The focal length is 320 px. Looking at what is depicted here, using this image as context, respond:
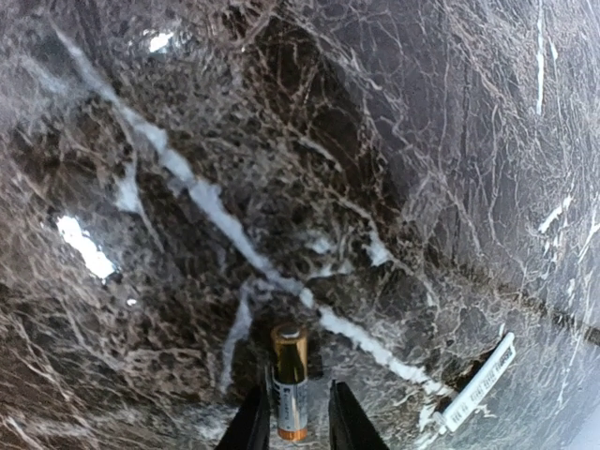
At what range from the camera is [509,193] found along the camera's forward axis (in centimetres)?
10.9

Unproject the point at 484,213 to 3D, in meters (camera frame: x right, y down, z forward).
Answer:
(0.072, -0.005, 0.106)

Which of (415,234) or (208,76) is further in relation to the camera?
(415,234)

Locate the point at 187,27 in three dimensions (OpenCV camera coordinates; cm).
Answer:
(-2.5, -4.7, 6.4)

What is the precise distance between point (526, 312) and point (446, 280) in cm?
7.8

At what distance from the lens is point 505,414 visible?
0.165 meters

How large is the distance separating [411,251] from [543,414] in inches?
11.46

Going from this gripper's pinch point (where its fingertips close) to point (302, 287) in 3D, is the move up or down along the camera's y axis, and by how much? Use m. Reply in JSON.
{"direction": "up", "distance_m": 0.037}

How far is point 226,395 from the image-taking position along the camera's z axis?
90 mm

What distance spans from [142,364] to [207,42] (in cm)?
8.7

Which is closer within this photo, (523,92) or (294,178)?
(294,178)

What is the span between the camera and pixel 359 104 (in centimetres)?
8.2

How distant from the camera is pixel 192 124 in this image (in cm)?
7.1

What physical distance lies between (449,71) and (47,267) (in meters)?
0.132

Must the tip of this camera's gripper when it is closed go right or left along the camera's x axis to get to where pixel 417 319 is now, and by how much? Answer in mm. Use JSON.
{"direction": "right", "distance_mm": 43}

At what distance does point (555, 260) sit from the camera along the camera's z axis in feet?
0.443

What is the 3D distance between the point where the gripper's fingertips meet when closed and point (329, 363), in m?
0.015

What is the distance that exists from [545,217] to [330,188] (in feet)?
0.389

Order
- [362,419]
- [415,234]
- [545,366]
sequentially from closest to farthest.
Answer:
[362,419] → [415,234] → [545,366]

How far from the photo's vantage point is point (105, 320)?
0.074 metres

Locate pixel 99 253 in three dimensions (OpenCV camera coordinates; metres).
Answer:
(-0.048, 0.007, 0.070)

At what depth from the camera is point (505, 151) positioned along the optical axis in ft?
0.340

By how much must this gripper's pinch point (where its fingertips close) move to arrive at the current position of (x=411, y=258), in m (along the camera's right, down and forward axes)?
(0.036, -0.044, 0.006)

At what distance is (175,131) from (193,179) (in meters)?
0.012

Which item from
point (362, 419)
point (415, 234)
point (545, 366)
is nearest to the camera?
point (362, 419)

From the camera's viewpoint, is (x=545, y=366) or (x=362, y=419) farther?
(x=545, y=366)

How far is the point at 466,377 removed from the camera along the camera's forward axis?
129 millimetres
